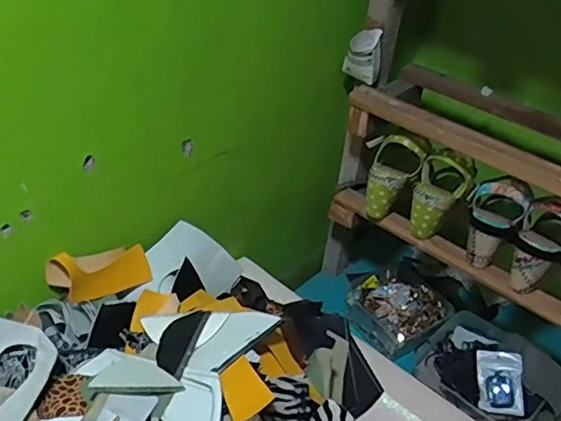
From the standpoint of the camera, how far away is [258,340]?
674 mm

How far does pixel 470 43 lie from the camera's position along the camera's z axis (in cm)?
109.2

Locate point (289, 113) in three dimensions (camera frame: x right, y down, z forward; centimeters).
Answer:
(1.4, -15.9, 92.1)

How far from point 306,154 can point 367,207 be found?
0.558ft

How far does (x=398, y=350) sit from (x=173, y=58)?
64.0cm

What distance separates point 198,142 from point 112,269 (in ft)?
0.665

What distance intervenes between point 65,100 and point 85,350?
0.291 meters

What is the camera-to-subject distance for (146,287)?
74.4 cm

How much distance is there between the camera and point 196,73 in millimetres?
706

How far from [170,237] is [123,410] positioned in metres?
0.260

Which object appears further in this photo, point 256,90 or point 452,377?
point 452,377

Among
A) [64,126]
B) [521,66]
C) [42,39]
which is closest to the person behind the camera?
[42,39]

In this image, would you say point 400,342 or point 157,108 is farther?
point 400,342

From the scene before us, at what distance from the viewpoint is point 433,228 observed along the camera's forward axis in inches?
34.83

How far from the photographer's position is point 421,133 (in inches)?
32.56

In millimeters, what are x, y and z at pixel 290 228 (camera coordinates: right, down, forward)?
(21, 36, 1110)

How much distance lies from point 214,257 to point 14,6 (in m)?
0.437

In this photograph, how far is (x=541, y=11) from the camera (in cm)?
86.0

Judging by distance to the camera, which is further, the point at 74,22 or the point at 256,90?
the point at 256,90

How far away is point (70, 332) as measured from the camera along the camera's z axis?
663 mm

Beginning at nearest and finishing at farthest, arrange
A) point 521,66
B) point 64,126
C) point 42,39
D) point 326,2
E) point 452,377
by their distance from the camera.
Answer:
1. point 42,39
2. point 64,126
3. point 326,2
4. point 452,377
5. point 521,66

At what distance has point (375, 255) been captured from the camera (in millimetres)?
1251

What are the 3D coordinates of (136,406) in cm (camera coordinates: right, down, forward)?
(-15.9, 21.6, 62.1)
